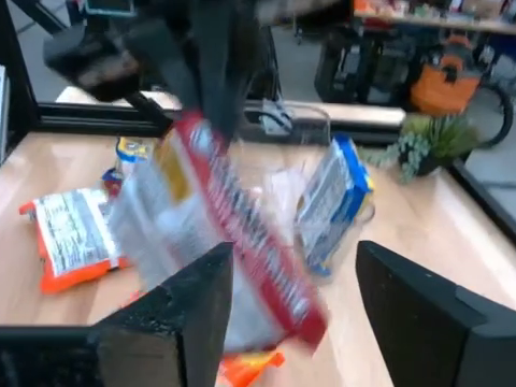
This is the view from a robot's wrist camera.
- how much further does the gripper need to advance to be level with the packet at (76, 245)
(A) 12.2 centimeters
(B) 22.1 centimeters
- B
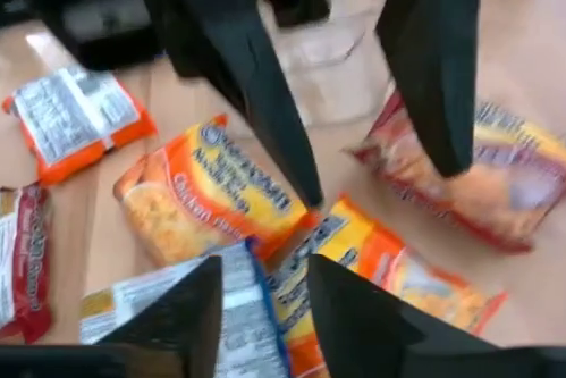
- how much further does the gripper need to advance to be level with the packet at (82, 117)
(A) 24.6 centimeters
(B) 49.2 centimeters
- A
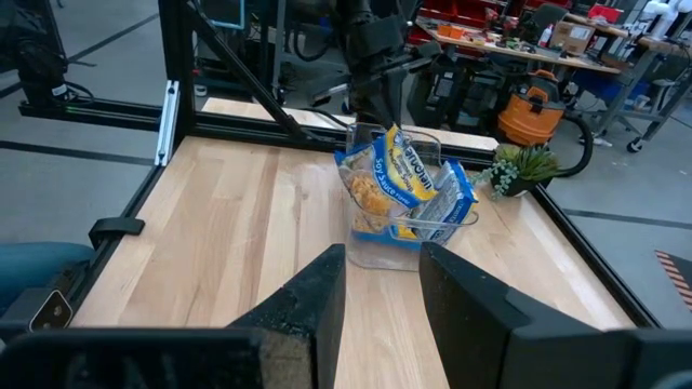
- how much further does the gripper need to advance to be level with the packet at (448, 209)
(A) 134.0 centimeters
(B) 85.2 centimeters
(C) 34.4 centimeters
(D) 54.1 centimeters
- C
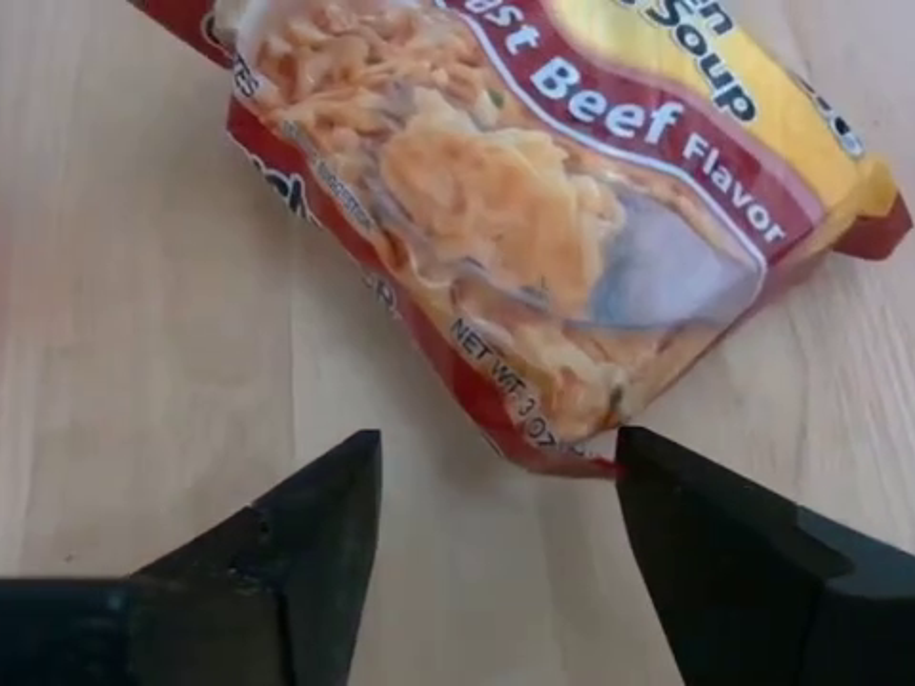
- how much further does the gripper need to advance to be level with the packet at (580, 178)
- 0.8 centimeters
